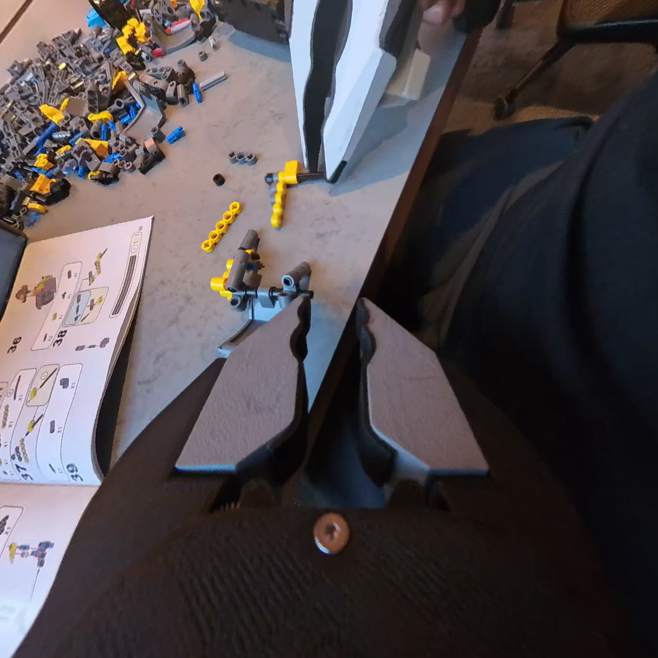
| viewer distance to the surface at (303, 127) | 6.8 inches. |
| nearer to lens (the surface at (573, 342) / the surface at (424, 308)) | The surface at (573, 342). |
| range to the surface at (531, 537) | 2.0 inches. |
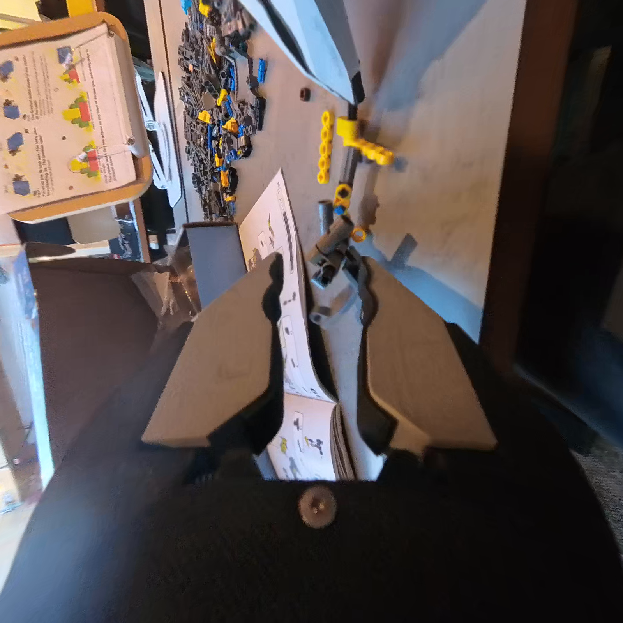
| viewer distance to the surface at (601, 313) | 6.9 inches. |
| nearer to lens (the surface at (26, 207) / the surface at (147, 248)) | The surface at (26, 207). |
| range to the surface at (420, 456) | 2.6 inches. |
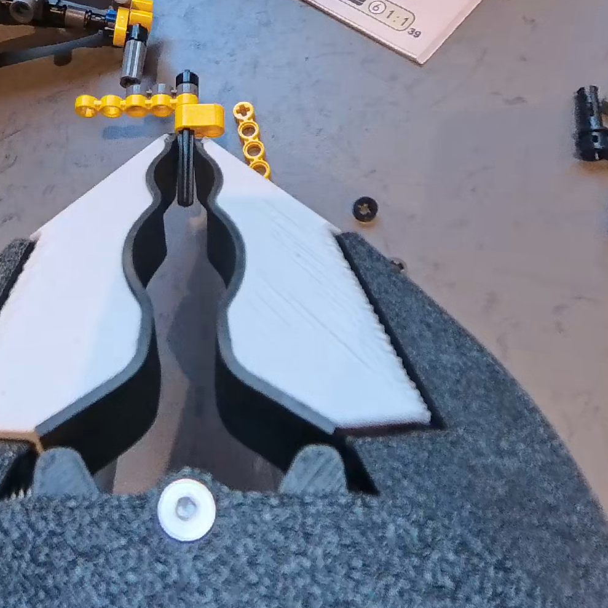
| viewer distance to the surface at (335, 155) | 6.6 inches. |
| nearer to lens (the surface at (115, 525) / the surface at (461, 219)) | The surface at (115, 525). |
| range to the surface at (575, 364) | 6.3 inches. |
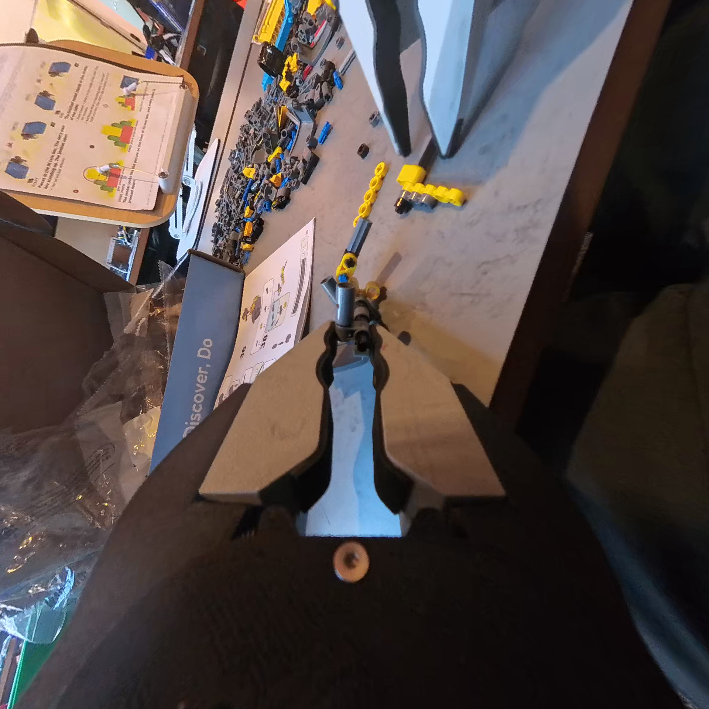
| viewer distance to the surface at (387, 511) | 5.2 inches. |
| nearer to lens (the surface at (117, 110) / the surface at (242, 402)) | The surface at (242, 402). |
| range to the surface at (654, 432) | 6.0 inches. |
